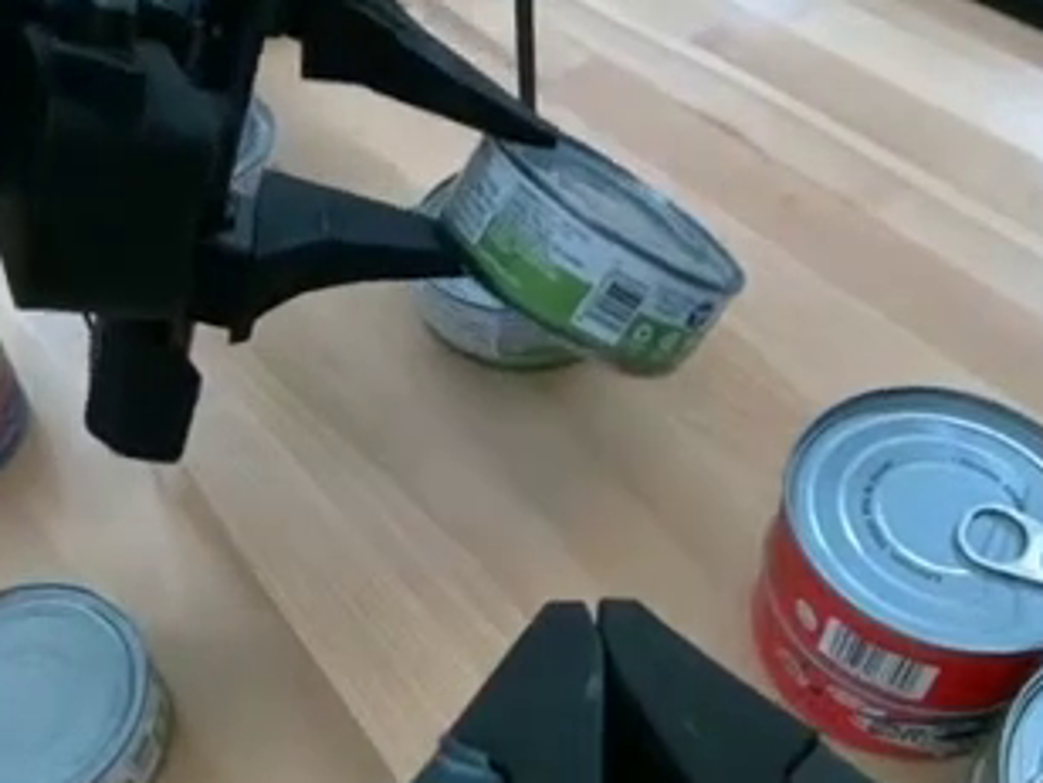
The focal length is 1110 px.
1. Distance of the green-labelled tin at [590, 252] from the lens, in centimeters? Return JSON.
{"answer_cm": 28.7}
